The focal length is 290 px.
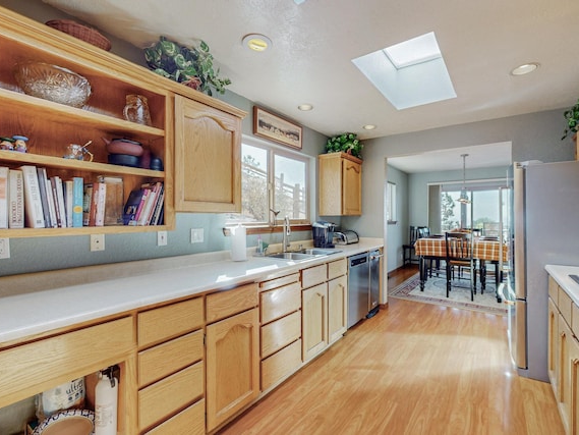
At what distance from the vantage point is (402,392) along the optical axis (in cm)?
202

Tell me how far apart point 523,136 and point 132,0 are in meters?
3.53

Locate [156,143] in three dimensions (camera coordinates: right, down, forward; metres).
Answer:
(-0.79, -0.44, 1.74)

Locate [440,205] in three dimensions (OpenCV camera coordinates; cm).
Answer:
(378, -31, 717)

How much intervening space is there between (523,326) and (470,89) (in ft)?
6.35

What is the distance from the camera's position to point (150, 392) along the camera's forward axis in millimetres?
1296

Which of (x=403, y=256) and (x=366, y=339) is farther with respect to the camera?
(x=403, y=256)

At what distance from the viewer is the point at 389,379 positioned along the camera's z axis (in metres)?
2.17

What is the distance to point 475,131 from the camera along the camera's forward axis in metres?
3.20

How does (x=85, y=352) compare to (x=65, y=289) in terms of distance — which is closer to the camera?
(x=85, y=352)

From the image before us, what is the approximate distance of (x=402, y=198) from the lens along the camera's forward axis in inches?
279

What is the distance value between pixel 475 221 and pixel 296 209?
539cm

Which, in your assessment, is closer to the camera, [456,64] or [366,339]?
[456,64]

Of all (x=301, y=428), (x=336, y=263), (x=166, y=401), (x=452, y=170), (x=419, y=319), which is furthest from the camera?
(x=452, y=170)

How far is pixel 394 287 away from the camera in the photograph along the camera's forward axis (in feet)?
16.1

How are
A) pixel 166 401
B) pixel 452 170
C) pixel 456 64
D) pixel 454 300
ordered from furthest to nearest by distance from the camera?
pixel 452 170, pixel 454 300, pixel 456 64, pixel 166 401

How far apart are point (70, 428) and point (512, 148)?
409 cm

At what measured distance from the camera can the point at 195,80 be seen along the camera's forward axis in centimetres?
178

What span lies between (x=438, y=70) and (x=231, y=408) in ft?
9.80

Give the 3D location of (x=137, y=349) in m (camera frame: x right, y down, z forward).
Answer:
(-0.65, 0.57, 1.25)

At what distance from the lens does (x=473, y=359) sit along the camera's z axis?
245 cm

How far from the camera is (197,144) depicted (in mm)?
1814

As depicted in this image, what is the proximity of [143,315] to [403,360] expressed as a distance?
2.15 m
